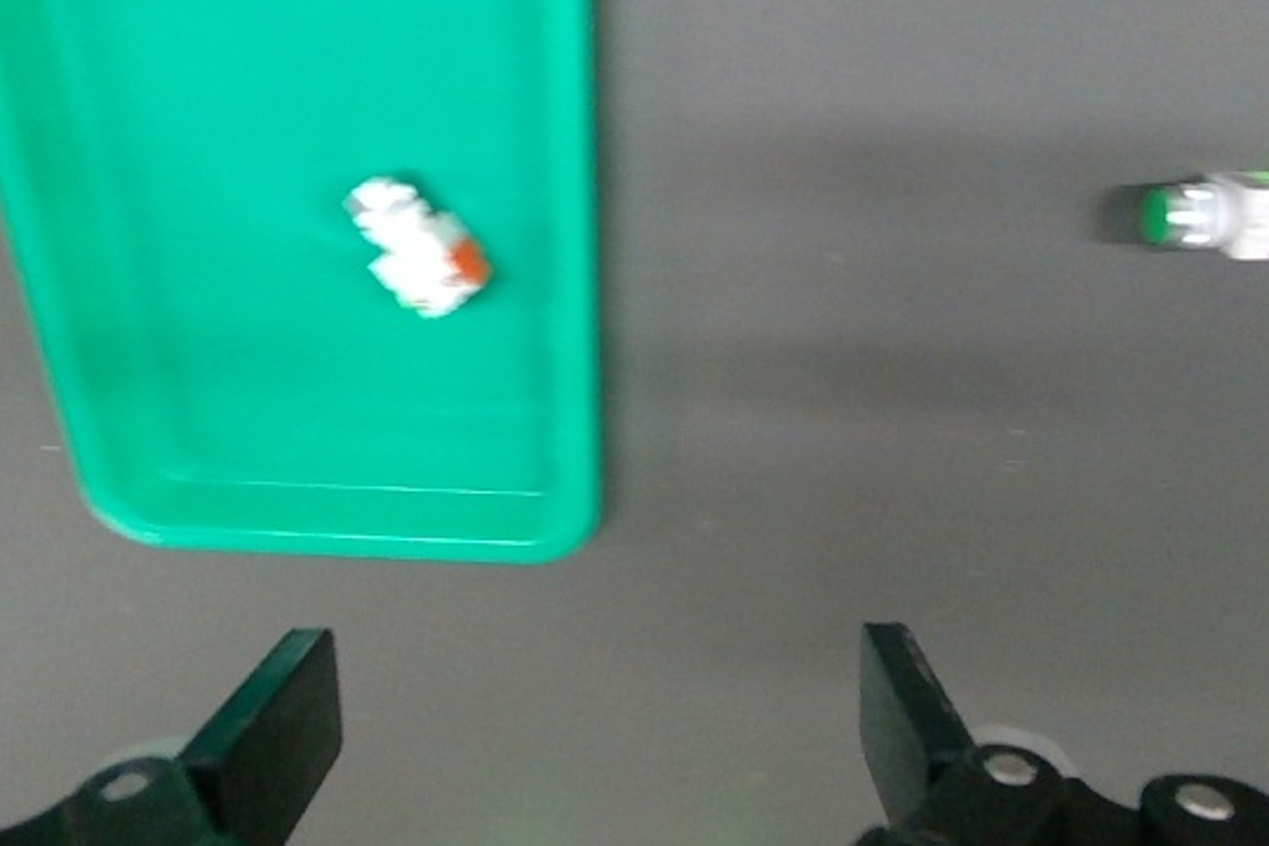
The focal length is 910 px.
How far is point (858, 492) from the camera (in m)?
0.475
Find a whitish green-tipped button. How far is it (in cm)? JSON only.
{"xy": [1234, 215], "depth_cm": 37.6}
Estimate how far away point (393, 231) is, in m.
0.394
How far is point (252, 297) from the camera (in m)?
0.446
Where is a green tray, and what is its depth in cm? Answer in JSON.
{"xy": [210, 121], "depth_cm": 41.3}
